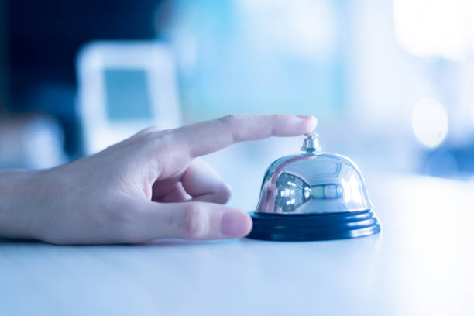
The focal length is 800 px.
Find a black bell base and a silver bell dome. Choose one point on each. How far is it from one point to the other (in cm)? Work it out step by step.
Black bell base: at (313, 225), depth ≈ 53.7 cm
Silver bell dome: at (314, 199), depth ≈ 54.0 cm
Gap in the image plane ≈ 1.8 cm
Depth gap = 54.0 - 53.7 = 0.3 cm
Total distance = √(gap in the image plane² + depth gap²) = √(1.8² + 0.3²) = 1.8 cm
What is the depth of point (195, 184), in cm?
64.2
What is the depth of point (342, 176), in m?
0.552
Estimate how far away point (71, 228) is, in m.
0.541
